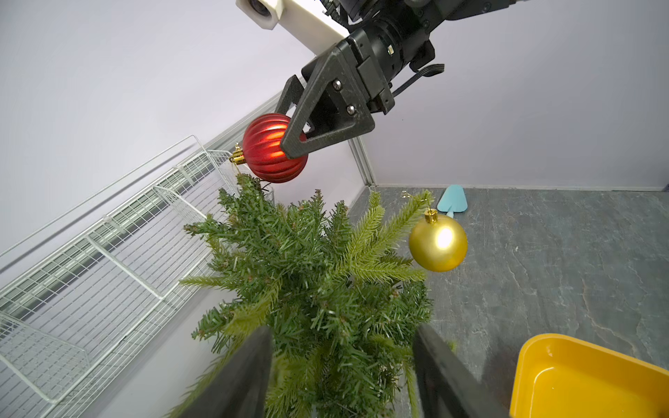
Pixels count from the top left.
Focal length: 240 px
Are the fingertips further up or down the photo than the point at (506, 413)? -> up
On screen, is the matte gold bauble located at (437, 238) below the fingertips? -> no
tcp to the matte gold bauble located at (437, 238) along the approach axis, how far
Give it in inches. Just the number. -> 5.3
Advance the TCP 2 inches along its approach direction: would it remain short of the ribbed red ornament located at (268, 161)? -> yes
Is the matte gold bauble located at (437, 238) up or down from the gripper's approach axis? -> down
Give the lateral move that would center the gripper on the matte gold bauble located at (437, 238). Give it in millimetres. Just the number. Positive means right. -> 100
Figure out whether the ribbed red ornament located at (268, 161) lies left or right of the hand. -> left
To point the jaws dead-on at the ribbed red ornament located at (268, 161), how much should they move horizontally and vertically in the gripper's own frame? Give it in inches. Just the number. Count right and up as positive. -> (-2.2, 1.3)
